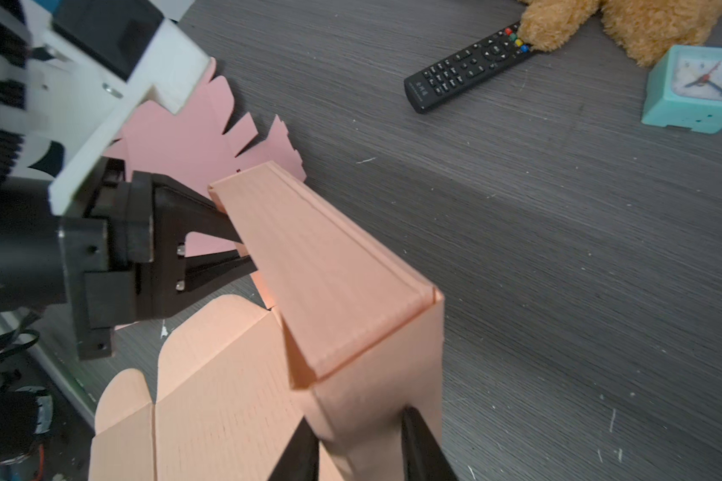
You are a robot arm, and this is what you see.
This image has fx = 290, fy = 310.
If a vertical line through the gripper splits the frame and I delete the piece lacking the black remote control, is it the right or left piece that gets deleted?
Answer:
left
Would a small pan to the right move the black remote control closer to the edge of the picture?
Answer:
no
